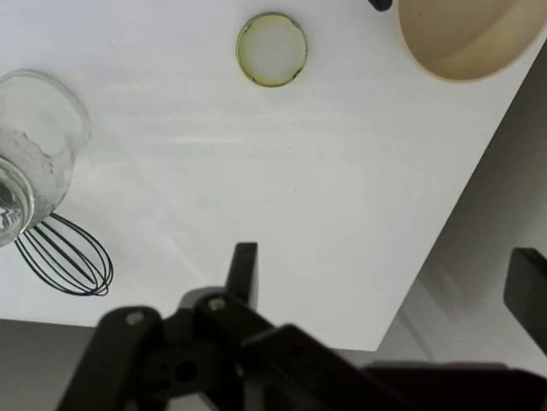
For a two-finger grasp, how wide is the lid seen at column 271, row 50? 3 inches
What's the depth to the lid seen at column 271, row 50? 17 inches
